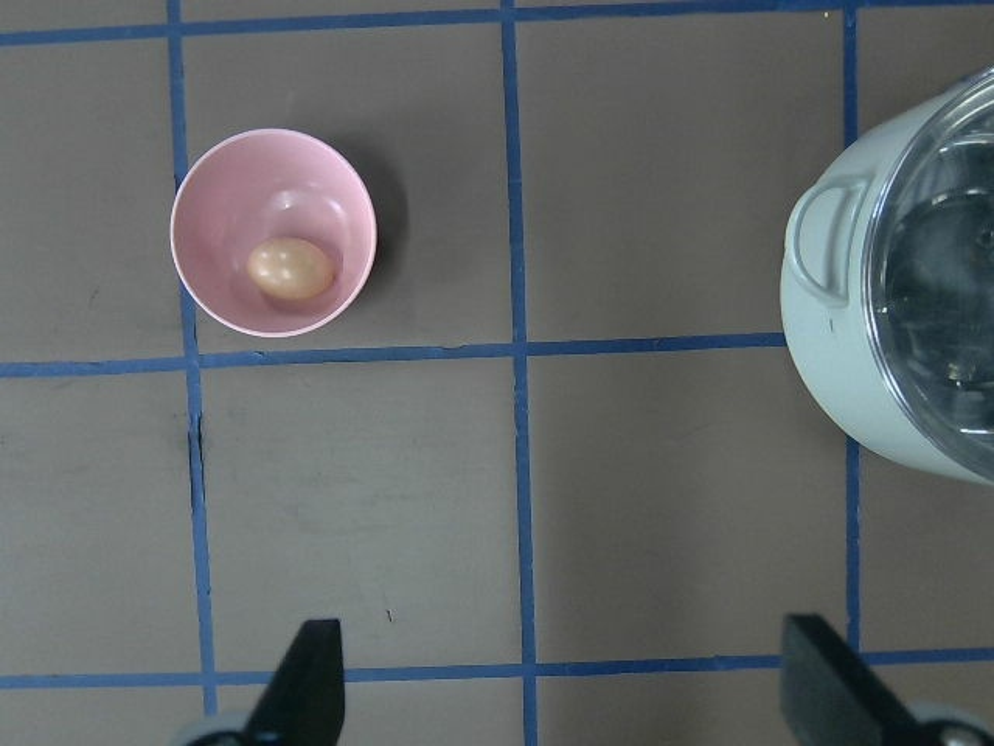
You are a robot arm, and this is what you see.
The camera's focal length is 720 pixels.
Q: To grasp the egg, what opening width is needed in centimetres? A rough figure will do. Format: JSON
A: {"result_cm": 6}
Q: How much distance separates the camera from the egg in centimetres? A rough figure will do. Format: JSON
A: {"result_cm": 49}
